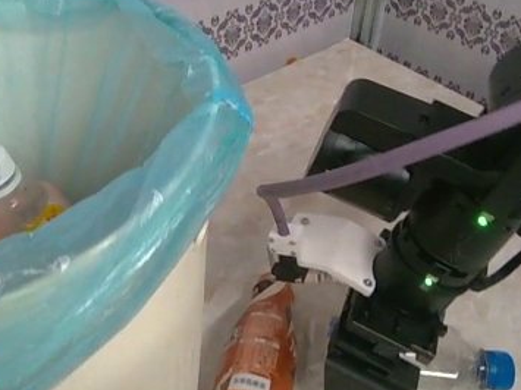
Tapping the blue cap located at <498, 362> on its right side as the camera sees it: will that move the blue cap located at <498, 362> away from the orange-brown bottle located at <253, 389>?

no

If something is placed just left of the blue cap located at <498, 362> in the picture, is it on the side of the blue cap located at <498, 362> that faces the orange-brown bottle located at <253, 389>?

yes

